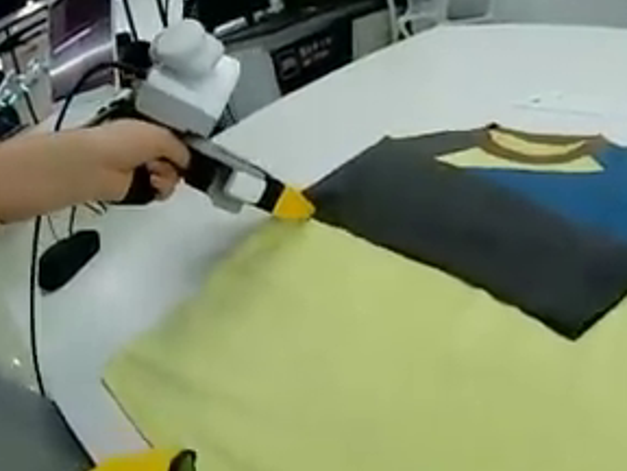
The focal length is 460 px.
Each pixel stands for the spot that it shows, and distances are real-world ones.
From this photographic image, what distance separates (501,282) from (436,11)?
8.143ft

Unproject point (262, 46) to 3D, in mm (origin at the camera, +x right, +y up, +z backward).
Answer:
(-291, 910, -2119)

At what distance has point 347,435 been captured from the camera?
8.64 inches

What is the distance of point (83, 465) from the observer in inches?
10.14

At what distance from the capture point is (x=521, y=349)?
0.23 metres

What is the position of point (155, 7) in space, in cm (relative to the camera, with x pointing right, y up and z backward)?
(-210.9, 273.0, -495.4)

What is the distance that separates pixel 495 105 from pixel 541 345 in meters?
0.40

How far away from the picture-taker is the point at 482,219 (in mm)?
329

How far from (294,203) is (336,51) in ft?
7.22

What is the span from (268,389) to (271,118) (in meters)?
0.55

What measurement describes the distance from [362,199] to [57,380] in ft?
1.05

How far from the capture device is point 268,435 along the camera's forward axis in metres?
0.23

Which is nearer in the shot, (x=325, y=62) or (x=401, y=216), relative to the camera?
(x=401, y=216)

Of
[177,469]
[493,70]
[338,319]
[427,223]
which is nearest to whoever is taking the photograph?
[177,469]

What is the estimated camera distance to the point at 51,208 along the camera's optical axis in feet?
0.99

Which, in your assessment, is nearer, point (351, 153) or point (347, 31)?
point (351, 153)

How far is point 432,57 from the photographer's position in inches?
32.88

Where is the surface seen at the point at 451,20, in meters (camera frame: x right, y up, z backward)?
(0.651, 1.116, -2.101)

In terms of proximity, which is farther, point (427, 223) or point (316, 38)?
point (316, 38)

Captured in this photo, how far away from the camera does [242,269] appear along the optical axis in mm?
380

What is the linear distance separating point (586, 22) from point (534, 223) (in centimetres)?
252.0

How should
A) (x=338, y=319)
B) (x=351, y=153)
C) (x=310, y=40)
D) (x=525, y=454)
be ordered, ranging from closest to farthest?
(x=525, y=454), (x=338, y=319), (x=351, y=153), (x=310, y=40)

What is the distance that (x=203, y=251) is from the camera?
0.43 metres
